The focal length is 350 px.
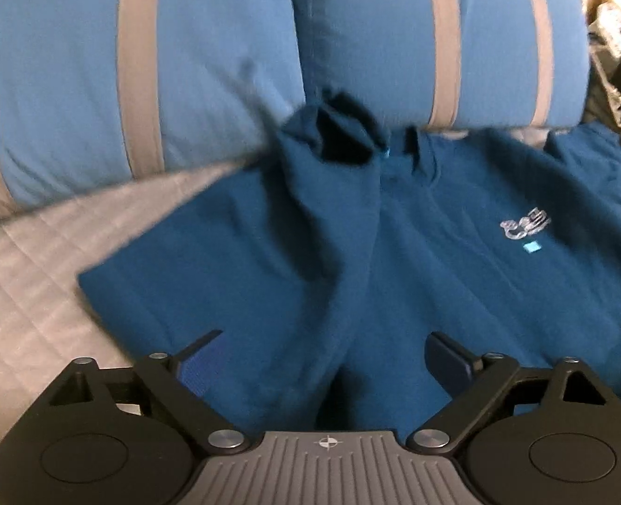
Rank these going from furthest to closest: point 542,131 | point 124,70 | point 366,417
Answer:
1. point 542,131
2. point 124,70
3. point 366,417

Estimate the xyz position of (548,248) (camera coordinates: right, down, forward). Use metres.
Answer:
(0.213, -0.005, 0.260)

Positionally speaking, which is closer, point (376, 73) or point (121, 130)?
point (121, 130)

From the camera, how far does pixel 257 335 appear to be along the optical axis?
197 mm

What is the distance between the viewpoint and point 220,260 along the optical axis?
24.3cm

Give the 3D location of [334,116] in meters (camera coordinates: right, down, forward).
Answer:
(0.022, -0.131, 0.317)

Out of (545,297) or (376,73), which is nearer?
(545,297)

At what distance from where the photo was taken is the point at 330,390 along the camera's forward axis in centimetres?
17.3

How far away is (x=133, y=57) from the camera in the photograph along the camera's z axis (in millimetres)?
287

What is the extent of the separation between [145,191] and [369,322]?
0.274 metres

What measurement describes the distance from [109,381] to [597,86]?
804mm

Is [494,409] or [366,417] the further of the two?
[366,417]

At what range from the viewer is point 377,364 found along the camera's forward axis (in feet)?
0.587

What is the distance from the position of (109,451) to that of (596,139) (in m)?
0.677

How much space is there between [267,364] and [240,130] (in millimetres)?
281

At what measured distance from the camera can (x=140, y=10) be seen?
0.879ft

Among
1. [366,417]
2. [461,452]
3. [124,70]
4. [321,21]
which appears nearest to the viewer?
[461,452]

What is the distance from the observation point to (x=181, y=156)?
0.372 m

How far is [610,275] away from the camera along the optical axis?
0.753ft

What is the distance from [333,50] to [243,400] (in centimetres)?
37.9

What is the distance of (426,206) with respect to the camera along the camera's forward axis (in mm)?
294

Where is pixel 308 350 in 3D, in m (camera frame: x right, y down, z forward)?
(-0.001, 0.054, 0.188)

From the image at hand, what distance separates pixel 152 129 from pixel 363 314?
0.981 ft
